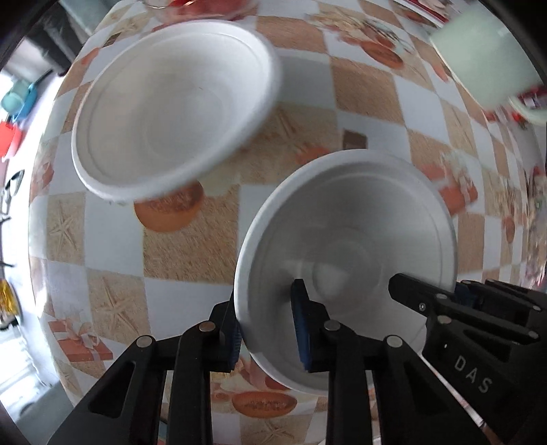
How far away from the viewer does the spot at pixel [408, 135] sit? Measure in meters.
The spot at pixel [408, 135] sits about 0.127 m away.
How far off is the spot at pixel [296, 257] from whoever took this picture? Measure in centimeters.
11.5 cm, roughly.
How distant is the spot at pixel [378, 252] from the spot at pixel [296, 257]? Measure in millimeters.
It's about 52 mm.
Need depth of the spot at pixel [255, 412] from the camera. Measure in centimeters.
Roughly 12.2 cm from the viewpoint.
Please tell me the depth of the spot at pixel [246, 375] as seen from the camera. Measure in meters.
The spot at pixel [246, 375] sits about 0.122 m away.
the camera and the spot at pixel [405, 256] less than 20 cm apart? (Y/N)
Y
